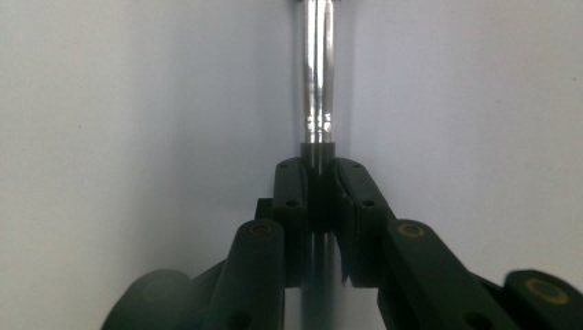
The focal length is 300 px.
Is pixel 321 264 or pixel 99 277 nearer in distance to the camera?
pixel 321 264

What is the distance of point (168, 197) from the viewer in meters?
0.11

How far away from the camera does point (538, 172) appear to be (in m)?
0.11

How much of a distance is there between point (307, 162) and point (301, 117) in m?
0.02

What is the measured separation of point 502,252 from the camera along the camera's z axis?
111mm

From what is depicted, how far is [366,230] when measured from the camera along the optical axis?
0.234ft

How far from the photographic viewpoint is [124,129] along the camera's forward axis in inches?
4.45

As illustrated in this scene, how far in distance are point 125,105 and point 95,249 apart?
0.191 ft

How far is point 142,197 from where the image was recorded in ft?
0.38

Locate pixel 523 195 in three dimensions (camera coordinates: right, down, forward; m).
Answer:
(0.086, 0.011, 0.109)

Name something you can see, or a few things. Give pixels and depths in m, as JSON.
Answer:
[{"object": "silver ferrule", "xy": [316, 68], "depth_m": 0.095}]

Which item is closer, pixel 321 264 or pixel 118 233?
pixel 321 264

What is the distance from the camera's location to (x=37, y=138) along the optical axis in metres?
0.11

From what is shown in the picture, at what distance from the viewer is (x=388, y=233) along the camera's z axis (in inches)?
2.63

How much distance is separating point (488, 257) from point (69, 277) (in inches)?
6.44

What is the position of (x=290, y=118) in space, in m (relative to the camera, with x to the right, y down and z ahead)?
(0.000, -0.017, 0.108)

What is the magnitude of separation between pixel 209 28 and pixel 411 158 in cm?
8.8
